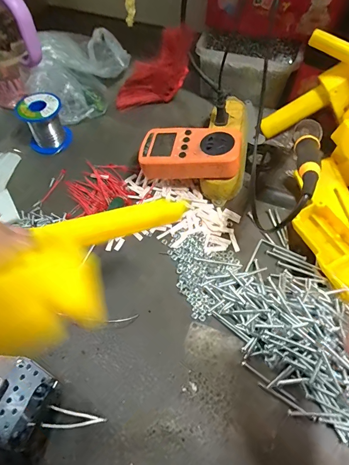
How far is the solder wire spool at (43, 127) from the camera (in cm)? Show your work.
Edges: (33, 93), (54, 154)
Physical size ≈ 9.7 cm
Size in the image = √((54 − 33)² + (154 − 93)²) = 65 px
Focal length ≈ 310 px
Depth = focal length × physical size / size in the image = 310 × 9.7 / 65 = 46.3 cm
